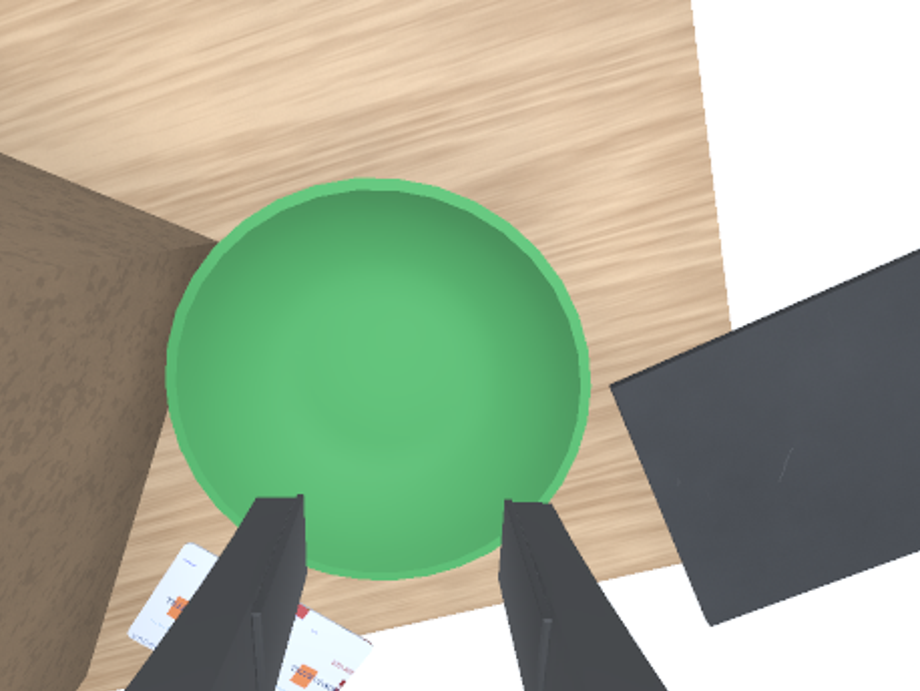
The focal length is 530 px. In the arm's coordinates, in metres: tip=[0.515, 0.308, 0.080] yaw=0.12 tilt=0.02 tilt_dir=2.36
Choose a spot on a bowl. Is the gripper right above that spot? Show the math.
Bowl: pixel (378, 374)
Going straight down, the gripper lands at: (409, 383)
Gap right in the image ≈ -0.011 m
Gap up in the image ≈ 0.002 m
Image right, in the arm's axes = (cos(yaw), sin(yaw)) = (cos(0.12), sin(0.12)) = (0.993, 0.120)
Image up, in the arm's axes = (-sin(yaw), cos(yaw)) = (-0.120, 0.993)
Move = gap right × image right + gap up × image up = -0.011 × (0.993, 0.120) + 0.002 × (-0.120, 0.993) = (-0.011, 0.001) m
Goal = tip + move = (0.515, 0.308) + (-0.011, 0.001) = (0.504, 0.309) m
Distance to move = √((-0.011)² + 0.001²) = 0.011 m
Lined up (within 0.02 m)? 0.011 < 0.02, so yes
